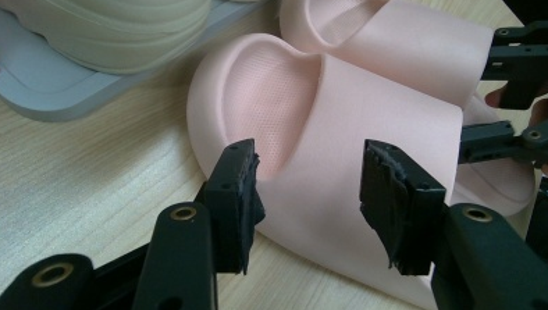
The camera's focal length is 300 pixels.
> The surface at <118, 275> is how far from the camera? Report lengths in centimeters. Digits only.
6.6
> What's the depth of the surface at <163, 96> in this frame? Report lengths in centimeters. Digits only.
17.8
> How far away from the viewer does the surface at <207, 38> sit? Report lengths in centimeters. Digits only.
20.3
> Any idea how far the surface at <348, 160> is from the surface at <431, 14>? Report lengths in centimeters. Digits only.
12.9
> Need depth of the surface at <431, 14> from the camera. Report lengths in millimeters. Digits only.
195
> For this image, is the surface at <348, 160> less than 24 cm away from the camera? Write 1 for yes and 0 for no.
1
